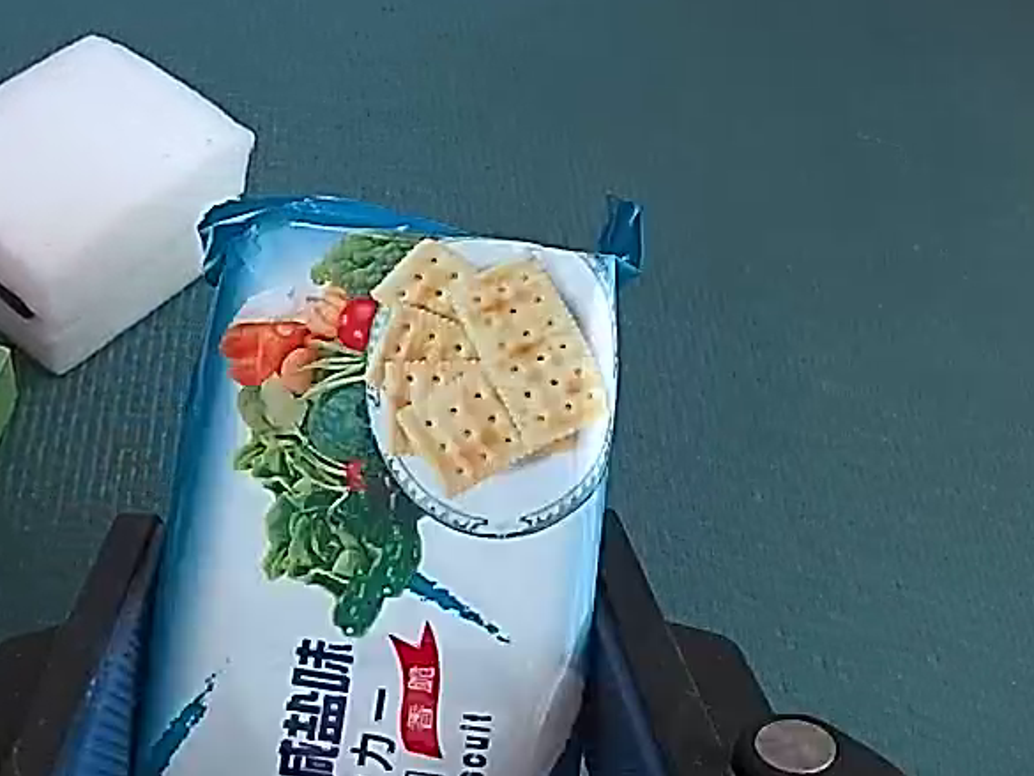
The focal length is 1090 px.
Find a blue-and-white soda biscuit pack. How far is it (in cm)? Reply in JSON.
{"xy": [372, 605], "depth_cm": 9.7}
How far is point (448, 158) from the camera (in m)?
0.244
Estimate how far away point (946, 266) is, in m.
0.246
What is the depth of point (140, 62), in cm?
20.4
